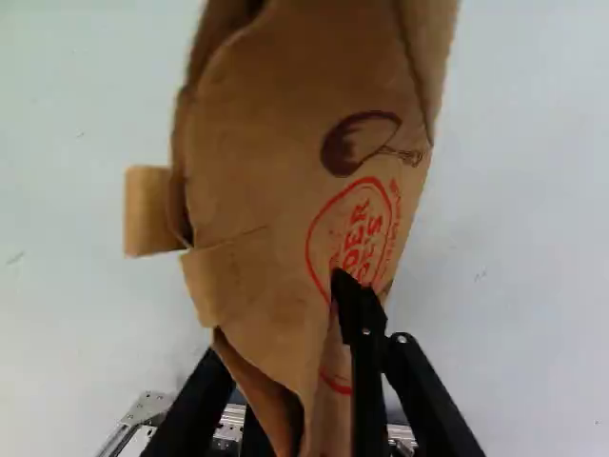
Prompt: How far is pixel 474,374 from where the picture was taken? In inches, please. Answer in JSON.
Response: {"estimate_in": 16.0}

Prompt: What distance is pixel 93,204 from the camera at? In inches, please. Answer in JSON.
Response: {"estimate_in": 15.6}

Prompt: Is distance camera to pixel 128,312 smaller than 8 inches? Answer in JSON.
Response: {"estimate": false}

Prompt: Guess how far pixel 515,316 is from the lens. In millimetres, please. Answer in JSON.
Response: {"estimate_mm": 379}

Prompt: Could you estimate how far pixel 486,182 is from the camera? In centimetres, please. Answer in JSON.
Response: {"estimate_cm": 33.9}

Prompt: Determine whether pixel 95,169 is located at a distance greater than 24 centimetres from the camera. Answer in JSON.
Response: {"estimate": true}

